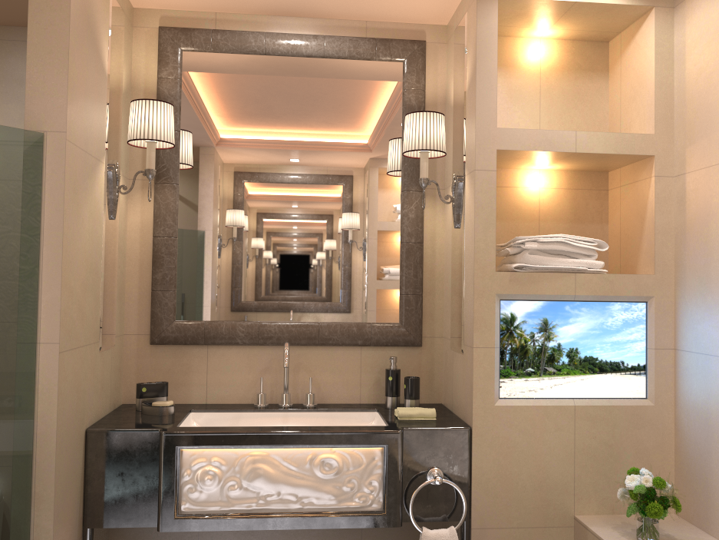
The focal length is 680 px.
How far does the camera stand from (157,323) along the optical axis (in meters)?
2.78

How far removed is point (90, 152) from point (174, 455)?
1052mm

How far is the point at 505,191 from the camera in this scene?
9.35ft

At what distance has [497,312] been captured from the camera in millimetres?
2457

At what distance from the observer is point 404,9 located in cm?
280

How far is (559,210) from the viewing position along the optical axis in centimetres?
287

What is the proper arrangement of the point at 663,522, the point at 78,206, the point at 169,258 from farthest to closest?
the point at 169,258, the point at 663,522, the point at 78,206

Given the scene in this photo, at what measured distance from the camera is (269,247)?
112 inches

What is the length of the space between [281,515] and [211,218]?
1214 millimetres

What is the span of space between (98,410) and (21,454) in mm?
1655

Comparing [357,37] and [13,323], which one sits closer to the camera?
[357,37]

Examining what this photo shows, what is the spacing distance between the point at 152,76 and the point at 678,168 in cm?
212

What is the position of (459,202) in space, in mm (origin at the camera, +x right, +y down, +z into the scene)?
(391, -265, 2659)

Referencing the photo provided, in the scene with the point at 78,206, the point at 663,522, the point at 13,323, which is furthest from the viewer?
the point at 13,323

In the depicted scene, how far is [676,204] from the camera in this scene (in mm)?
2509

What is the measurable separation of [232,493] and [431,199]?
4.71 ft

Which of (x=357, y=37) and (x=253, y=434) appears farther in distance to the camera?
(x=357, y=37)

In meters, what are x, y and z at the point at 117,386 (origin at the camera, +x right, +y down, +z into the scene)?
(-0.96, 0.46, 2.71)

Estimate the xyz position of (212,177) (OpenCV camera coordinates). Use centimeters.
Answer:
(-61, -39, 284)

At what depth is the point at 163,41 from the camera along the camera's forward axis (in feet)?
9.22

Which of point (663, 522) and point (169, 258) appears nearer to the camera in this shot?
point (663, 522)

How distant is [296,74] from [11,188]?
2.71 meters

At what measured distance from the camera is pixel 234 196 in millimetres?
2840
